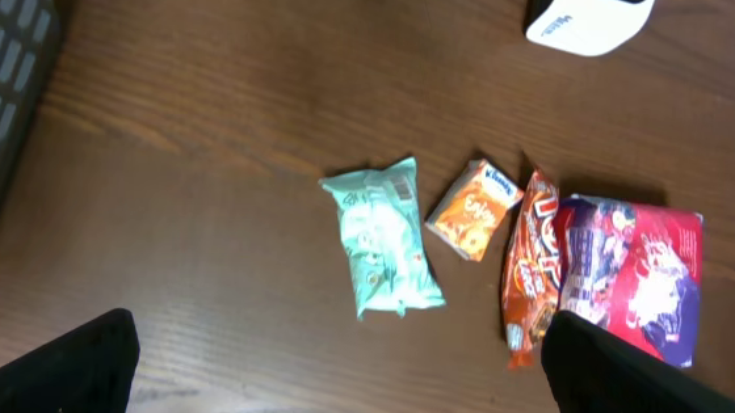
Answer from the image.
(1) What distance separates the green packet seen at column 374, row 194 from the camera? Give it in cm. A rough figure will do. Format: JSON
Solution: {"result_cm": 34}
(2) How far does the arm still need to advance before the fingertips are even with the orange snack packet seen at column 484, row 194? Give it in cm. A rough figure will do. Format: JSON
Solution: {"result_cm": 24}
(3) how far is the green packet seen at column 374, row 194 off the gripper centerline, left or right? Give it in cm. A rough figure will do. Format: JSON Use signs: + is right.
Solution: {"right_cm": 3}
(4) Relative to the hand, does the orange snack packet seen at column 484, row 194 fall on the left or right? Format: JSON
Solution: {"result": "right"}
